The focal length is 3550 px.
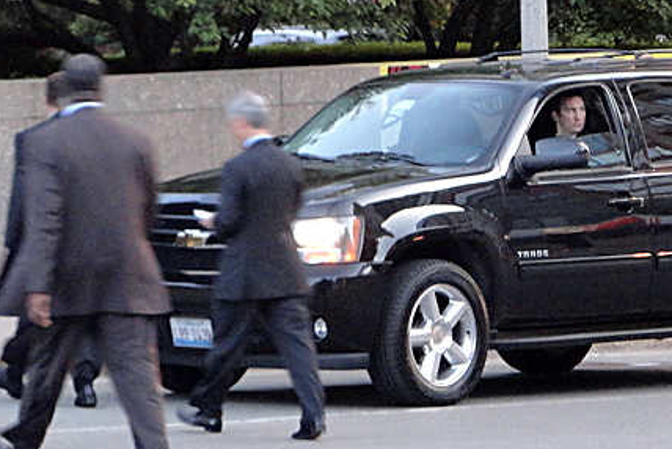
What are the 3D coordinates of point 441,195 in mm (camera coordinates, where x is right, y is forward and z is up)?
(575, 19245, 158)

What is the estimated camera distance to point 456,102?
820 inches

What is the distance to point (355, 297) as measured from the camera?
1855 centimetres

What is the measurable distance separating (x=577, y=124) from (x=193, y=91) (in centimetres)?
1162

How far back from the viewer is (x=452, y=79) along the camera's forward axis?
21291mm

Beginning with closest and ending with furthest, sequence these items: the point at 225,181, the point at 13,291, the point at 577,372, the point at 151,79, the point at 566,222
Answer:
the point at 13,291
the point at 225,181
the point at 566,222
the point at 577,372
the point at 151,79

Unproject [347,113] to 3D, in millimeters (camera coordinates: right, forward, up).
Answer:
(72, 21673, 676)

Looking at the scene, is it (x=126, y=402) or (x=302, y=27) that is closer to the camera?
(x=126, y=402)

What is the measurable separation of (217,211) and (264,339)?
141 centimetres

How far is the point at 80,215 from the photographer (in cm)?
1374

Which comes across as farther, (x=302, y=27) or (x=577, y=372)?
(x=302, y=27)

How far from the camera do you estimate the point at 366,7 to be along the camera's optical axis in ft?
107

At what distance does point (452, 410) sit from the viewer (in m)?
19.3

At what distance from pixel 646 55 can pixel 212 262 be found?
20.2 ft

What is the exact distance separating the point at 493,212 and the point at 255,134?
2.96m

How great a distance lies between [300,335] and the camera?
17.0 meters

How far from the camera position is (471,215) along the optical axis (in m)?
19.4

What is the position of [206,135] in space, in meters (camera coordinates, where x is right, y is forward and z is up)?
(-1.19, 32.52, 0.81)

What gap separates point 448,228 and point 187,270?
56.2 inches

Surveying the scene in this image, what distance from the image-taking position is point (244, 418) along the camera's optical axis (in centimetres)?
1896

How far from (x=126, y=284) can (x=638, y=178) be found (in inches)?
295

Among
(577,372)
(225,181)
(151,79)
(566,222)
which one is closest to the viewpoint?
(225,181)

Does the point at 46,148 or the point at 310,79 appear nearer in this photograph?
the point at 46,148
